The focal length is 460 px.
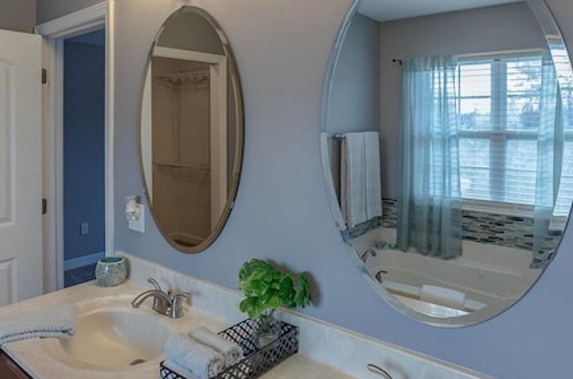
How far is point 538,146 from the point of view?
0.91 metres

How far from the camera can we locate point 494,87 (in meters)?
0.96

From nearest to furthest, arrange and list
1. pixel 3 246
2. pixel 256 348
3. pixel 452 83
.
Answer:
pixel 452 83 → pixel 256 348 → pixel 3 246

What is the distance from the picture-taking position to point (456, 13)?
1.01 m

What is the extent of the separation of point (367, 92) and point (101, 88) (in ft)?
13.7

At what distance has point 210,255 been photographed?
1593 millimetres

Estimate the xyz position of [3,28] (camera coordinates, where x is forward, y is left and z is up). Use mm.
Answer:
(2362, 1449, 822)

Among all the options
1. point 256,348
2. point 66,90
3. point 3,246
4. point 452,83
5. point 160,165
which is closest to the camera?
point 452,83

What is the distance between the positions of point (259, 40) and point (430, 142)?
63 cm

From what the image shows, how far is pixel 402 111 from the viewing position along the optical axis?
1107 mm

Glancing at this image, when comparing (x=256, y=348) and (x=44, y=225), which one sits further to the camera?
(x=44, y=225)

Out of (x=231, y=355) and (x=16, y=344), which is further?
(x=16, y=344)

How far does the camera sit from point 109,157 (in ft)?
6.57

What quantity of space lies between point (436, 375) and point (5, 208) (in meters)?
2.18

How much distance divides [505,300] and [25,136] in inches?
91.2

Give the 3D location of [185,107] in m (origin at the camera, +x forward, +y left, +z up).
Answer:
(1.69, 0.37, 0.30)

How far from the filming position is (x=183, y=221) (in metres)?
1.70

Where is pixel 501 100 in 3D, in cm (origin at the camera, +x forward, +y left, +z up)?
(96, -45, 18)

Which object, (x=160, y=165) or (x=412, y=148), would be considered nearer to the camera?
(x=412, y=148)

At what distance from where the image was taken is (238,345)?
1198mm

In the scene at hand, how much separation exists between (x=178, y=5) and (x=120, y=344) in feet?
4.02

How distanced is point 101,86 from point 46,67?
2.35 metres

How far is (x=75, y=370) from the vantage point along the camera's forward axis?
119 cm
